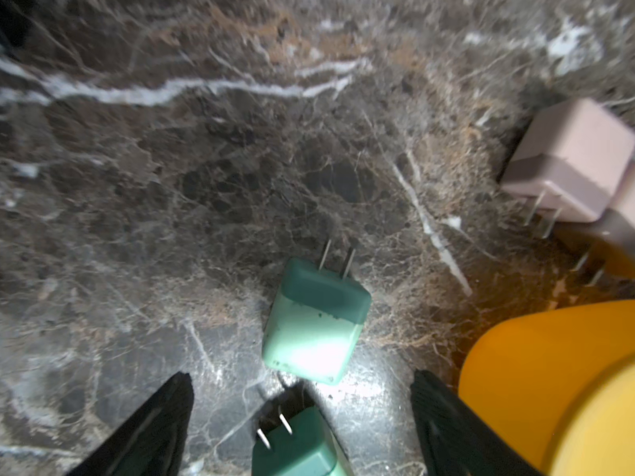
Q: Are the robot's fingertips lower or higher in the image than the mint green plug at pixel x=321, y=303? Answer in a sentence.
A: The robot's fingertips are lower in the image.
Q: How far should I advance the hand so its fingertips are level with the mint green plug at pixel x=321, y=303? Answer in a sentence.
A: Counting only the direction the gripper points, the mint green plug at pixel x=321, y=303 is ahead of the jaw tips by 31 mm.
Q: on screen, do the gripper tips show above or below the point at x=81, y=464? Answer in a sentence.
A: In the image, the gripper tips are above the point at x=81, y=464.
